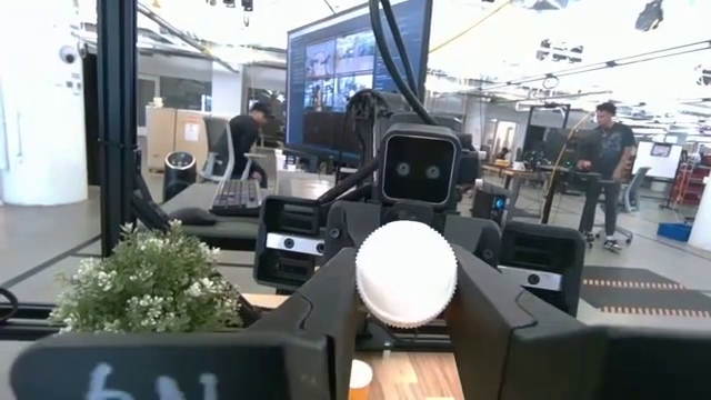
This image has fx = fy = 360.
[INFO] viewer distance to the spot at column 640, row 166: 4.805 m
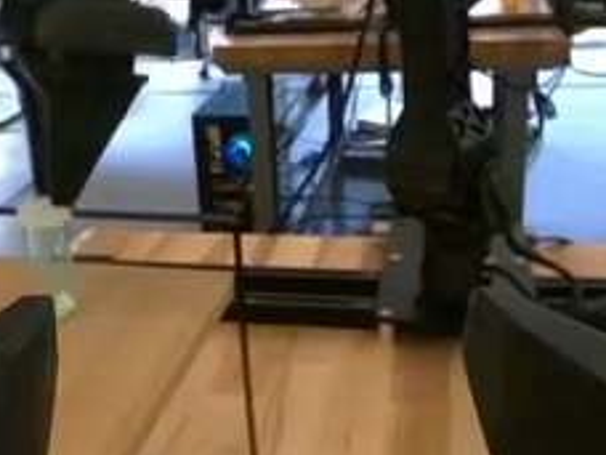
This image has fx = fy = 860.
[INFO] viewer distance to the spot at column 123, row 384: 0.396 m
